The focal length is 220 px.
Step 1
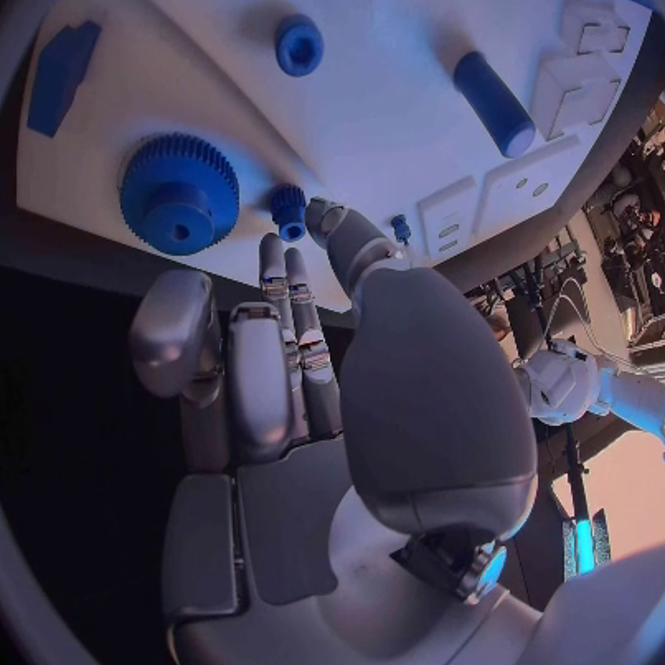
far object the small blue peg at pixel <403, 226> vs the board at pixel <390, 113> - the small blue peg
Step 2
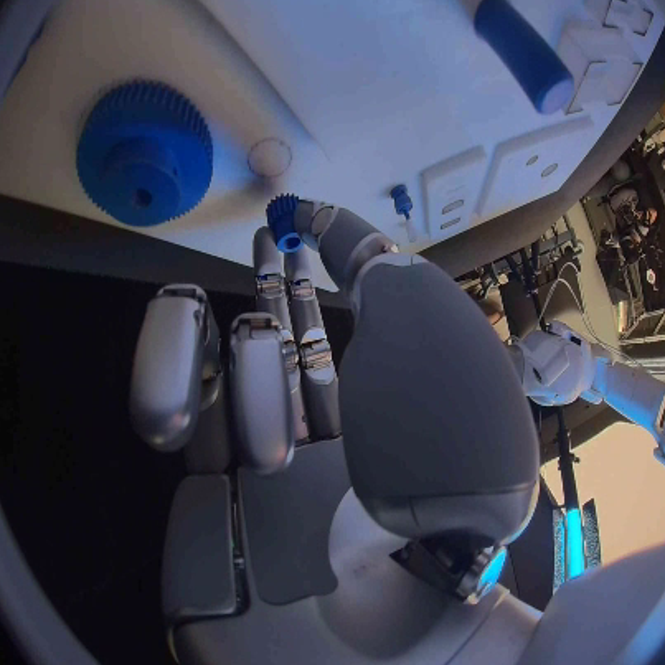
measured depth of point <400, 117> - 9 centimetres
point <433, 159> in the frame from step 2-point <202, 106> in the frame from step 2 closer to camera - point <202, 106> in the frame from step 2
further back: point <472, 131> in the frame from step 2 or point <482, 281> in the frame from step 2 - point <482, 281> in the frame from step 2
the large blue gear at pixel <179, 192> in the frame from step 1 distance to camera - 8 centimetres
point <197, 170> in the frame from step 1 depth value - 7 centimetres
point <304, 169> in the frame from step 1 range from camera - 11 centimetres
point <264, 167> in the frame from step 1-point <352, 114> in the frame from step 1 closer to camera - point <352, 114> in the frame from step 1
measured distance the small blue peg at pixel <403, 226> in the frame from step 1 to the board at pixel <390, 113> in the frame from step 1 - 9 centimetres
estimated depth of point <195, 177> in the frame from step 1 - 8 centimetres
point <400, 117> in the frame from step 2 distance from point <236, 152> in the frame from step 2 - 8 centimetres
